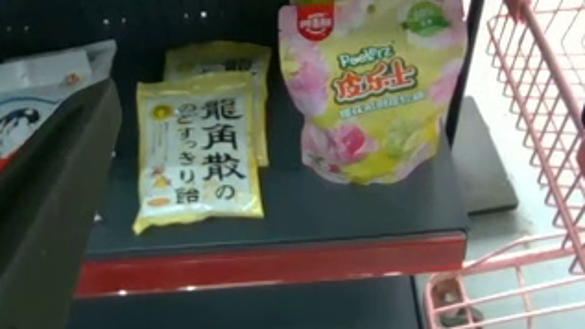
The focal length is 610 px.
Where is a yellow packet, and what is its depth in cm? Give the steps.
Position in the image: (196, 111)
Edges: (140, 155), (252, 148)
Apparent span = √((252 - 140)² + (155 - 148)²) = 112 px
Physical span ≈ 12.0 cm
Distance from the camera = focal length · physical span / apparent span = 610 · 12.0 / 112 = 65.4 cm
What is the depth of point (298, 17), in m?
0.547
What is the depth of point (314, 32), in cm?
54.5
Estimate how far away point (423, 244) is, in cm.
60.8
